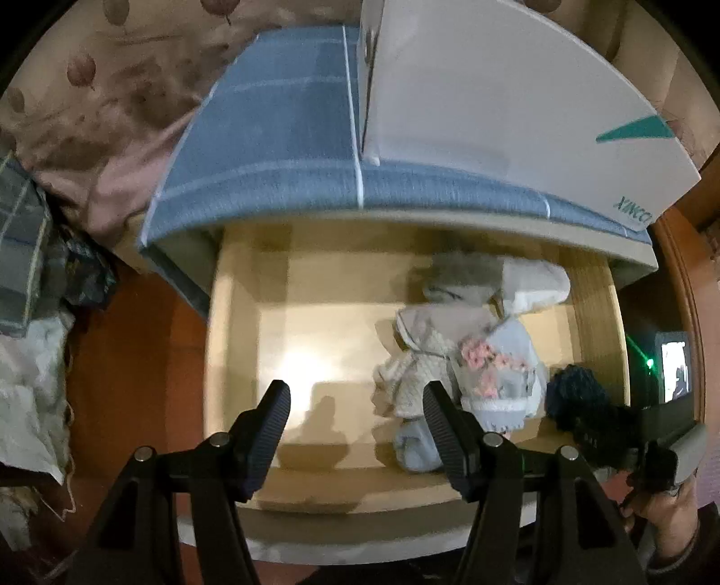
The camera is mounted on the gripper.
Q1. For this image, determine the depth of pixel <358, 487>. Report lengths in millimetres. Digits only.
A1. 167

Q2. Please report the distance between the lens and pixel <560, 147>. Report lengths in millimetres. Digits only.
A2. 123

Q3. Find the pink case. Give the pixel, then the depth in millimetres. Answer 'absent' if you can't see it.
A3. absent

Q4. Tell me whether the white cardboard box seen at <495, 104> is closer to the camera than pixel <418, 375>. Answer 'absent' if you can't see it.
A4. yes

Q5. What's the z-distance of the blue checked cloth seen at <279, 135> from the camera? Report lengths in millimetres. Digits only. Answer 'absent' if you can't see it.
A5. 150

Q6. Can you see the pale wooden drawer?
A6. yes

